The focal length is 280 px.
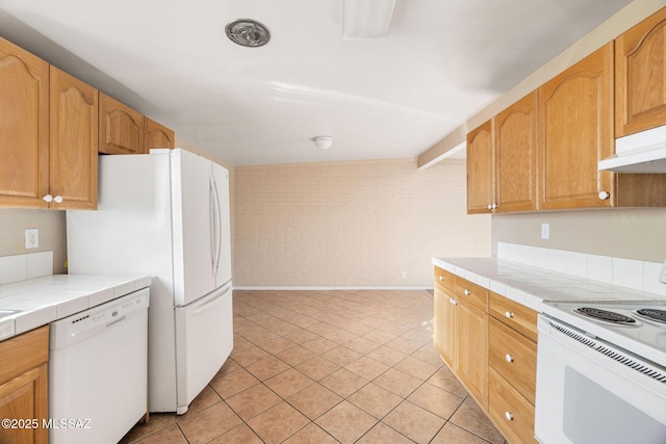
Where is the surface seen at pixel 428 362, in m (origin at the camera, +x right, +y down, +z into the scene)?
(0.87, 1.28, 2.53)

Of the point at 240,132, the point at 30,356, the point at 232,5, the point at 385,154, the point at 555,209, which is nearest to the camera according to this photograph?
the point at 30,356

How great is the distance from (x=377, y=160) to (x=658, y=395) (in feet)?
14.9

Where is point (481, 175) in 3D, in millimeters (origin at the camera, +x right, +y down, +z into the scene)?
(1259, -398, 2350)

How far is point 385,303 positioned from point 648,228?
3.22 meters

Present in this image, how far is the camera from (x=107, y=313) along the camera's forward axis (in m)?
1.45

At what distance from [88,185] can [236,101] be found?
1272 millimetres

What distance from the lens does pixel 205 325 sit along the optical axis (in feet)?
6.66

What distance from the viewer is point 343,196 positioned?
5.07 metres

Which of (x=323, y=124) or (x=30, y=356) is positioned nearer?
(x=30, y=356)

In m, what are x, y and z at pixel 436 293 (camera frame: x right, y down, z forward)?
(0.96, 0.66, 2.56)

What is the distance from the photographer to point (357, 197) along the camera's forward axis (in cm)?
505

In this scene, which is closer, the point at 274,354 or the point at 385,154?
the point at 274,354

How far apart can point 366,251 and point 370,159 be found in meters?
1.66

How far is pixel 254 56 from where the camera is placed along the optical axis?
1.74 meters

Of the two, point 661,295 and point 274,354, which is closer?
point 661,295

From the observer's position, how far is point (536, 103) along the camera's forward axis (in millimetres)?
1717

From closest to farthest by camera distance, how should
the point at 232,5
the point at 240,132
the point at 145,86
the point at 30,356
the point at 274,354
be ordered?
1. the point at 30,356
2. the point at 232,5
3. the point at 145,86
4. the point at 274,354
5. the point at 240,132

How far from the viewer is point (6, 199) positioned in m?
1.32

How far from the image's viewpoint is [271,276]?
5168mm

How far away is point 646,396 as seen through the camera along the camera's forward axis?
0.83m

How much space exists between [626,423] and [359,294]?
12.9 ft

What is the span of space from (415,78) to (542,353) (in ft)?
6.12
